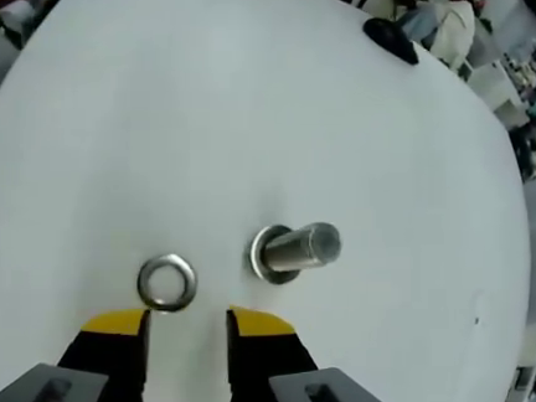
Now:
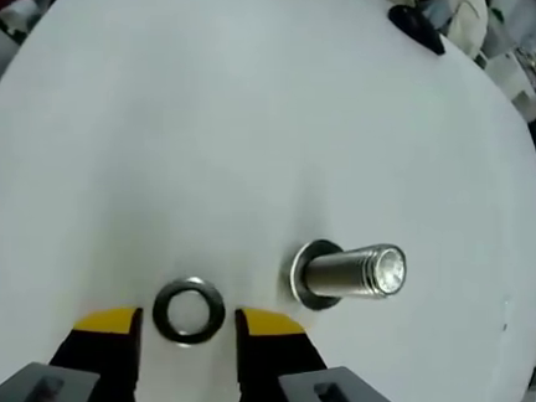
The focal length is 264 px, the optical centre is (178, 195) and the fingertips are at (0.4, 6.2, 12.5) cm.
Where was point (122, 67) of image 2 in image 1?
[115, 75]
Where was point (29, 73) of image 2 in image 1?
[30, 77]
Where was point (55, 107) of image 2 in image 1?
[54, 110]
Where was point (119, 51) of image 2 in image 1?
[114, 60]
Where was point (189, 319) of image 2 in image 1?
[165, 290]
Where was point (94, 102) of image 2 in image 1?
[90, 106]
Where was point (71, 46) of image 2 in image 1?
[70, 53]
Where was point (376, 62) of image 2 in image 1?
[348, 74]
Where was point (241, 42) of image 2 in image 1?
[223, 55]
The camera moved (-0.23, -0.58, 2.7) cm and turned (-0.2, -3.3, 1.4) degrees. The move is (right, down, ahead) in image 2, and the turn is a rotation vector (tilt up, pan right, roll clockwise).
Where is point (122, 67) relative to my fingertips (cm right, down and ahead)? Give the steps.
Same point in image 1: (115, 75)
Lens distortion: noticeable, but triangulation still works here
Without the rotation = (115, 75) rotated by (0.2, 3.3, -1.4) degrees = (128, 77)
Parallax in y = 77 - 67 = 10 px
Pixels from centre = 77 - 195 = -118 px
Depth = (focal length * move down - pixels from centre * move ahead) / parallax = (264 * (-0.58) - (-118) * 2.7) / 10 = (-153.12 - (-318.6)) / 10 = 165.48 / 10 = 16.5 cm
Right of the camera: about -3.9 cm
Down from the camera: about -8.9 cm
From the fingertips = (right, down, depth) - fingertips = (-3.9, -8.9, 16.5) - (0.4, 6.2, 12.5) = (-4.3, -15.1, 4.0) cm
If I closed now, would that point be between the fingertips? no
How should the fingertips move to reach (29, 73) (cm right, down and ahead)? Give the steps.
Same point in image 1: (30, 77)
Lens distortion: noticeable, but triangulation still works here
Without the rotation = (30, 77) rotated by (0.2, 3.3, -1.4) degrees = (46, 83)
Parallax in x = 46 - 29 = 17 px
Pixels from centre = 46 - 178 = -132 px
Depth = (focal length * move right - pixels from centre * move ahead) / parallax = (264 * (-0.23) - (-132) * 2.7) / 17 = (-60.72 - (-356.4)) / 17 = 295.68 / 17 = 17.4 cm
Right of the camera: about -12.2 cm
Down from the camera: about -10.0 cm
From the fingertips = (right, down, depth) - fingertips = (-12.2, -10.0, 17.4) - (0.4, 6.2, 12.5) = (-12.6, -16.2, 4.9) cm
If I closed now, would that point be between the fingertips? no
